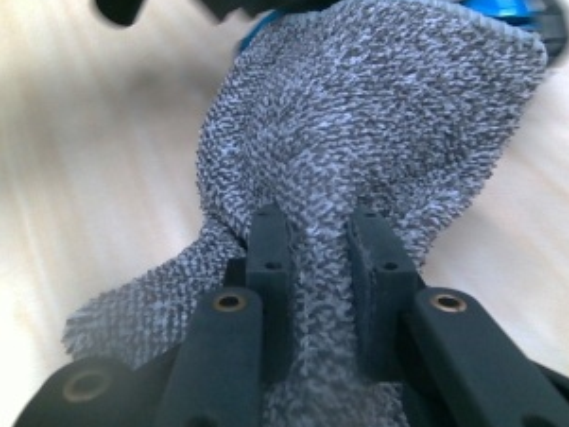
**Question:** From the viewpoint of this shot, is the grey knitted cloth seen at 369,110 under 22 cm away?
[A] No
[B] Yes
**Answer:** B

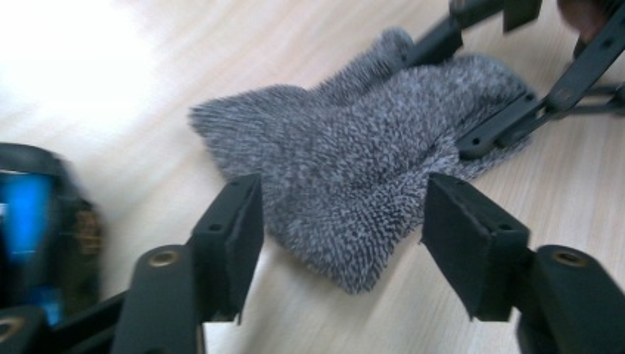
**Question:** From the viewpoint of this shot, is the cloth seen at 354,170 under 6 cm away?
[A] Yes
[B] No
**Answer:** B

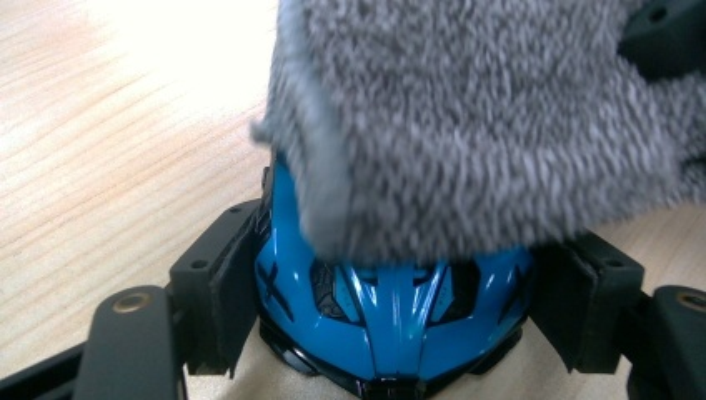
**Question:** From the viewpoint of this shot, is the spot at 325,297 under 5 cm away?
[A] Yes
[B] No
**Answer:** B

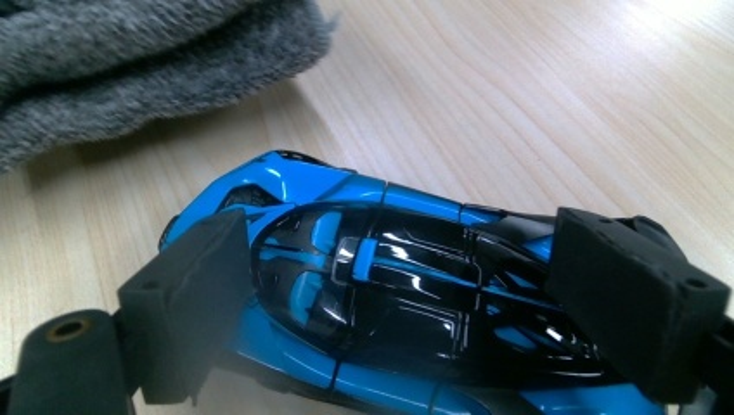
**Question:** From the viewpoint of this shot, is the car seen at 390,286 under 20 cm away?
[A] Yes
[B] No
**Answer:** A

